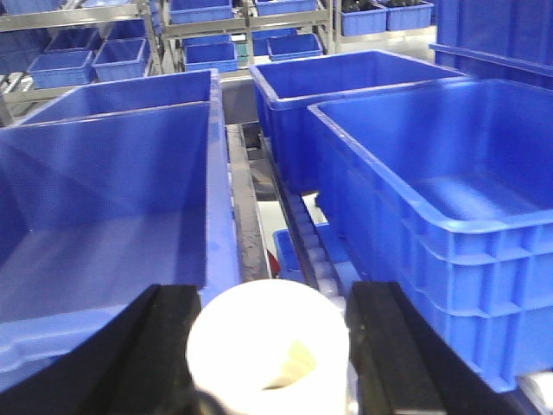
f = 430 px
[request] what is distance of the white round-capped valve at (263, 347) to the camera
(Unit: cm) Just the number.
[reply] 11.2
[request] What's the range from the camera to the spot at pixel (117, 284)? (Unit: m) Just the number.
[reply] 0.536
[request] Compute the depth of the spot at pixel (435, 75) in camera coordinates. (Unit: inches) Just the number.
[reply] 33.0
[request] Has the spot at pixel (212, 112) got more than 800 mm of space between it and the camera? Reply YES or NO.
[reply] NO.
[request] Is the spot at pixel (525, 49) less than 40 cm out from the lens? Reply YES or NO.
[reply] NO.
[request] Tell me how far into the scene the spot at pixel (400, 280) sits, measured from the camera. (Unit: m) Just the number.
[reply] 0.394
